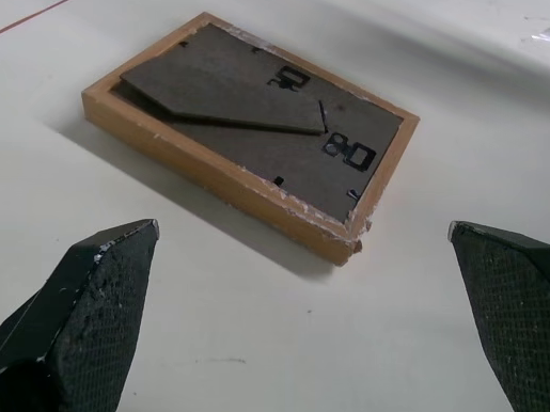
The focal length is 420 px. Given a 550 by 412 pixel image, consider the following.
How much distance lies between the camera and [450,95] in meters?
0.325

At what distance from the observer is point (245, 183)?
0.201 m

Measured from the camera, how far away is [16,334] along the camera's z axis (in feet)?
0.191

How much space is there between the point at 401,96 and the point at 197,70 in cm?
15.4

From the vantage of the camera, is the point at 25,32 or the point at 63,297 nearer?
the point at 63,297

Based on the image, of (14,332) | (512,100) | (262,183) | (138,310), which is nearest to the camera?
(14,332)

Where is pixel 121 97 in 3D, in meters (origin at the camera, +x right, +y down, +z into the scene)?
(-0.079, -0.056, 0.214)

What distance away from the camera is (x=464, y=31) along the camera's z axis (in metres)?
0.401

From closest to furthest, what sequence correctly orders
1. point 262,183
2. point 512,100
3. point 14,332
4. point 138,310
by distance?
point 14,332, point 138,310, point 262,183, point 512,100

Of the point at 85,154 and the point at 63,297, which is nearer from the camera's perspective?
the point at 63,297

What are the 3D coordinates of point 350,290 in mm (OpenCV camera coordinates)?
(36, 40, 202)

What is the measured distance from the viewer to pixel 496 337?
83 millimetres

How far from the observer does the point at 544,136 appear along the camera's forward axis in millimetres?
321

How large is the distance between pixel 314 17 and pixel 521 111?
0.600 feet

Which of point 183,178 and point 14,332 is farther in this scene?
point 183,178

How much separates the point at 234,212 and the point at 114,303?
0.465 ft

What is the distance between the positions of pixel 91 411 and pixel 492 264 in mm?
78

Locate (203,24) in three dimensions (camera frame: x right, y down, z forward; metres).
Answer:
(-0.047, -0.121, 0.276)

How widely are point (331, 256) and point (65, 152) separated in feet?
0.476

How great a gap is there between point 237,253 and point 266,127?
7.2 cm

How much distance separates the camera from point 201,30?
0.273 meters

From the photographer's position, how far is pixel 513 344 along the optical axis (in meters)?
0.077

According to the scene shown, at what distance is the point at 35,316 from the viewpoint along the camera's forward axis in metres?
0.060
